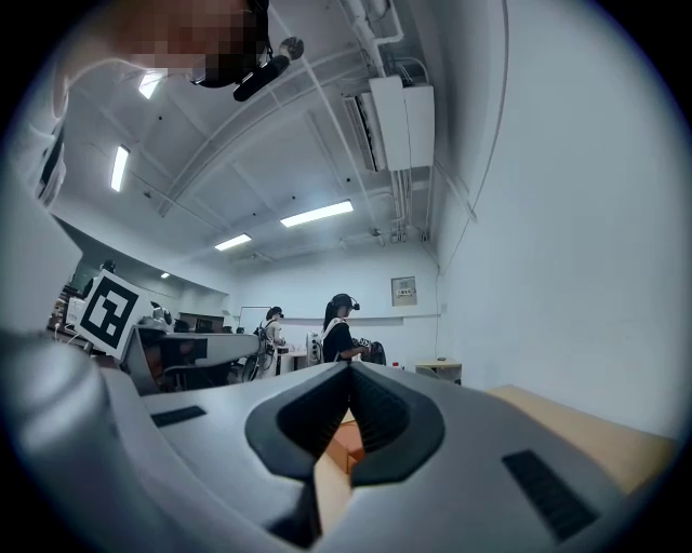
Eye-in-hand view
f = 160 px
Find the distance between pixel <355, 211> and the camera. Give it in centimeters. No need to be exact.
Estimated at 290 cm.

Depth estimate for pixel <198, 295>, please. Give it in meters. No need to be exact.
That's 4.86 m.

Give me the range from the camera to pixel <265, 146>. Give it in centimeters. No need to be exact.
185 cm.

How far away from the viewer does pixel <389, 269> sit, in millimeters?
That's 3266 mm.

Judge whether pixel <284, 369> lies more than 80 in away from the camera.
Yep.

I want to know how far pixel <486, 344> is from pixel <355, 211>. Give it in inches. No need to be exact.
About 109 in, straight-line.

